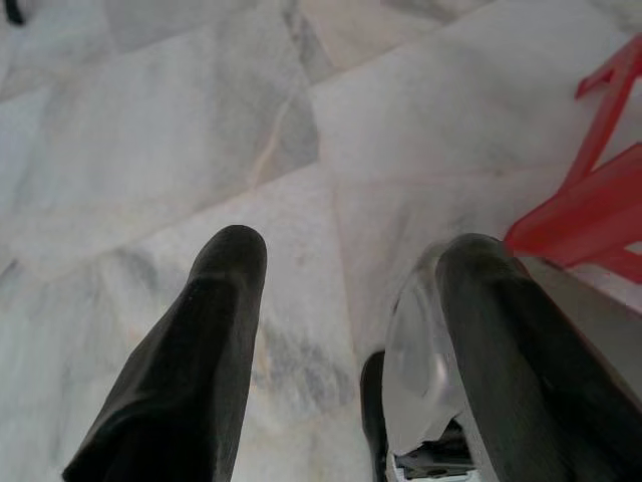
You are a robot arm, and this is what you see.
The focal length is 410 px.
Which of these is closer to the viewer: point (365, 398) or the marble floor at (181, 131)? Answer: point (365, 398)
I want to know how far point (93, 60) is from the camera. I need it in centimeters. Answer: 71.3
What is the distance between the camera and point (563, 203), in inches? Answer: 18.0
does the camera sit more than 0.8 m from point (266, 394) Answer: no
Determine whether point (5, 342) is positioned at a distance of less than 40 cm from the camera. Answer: no
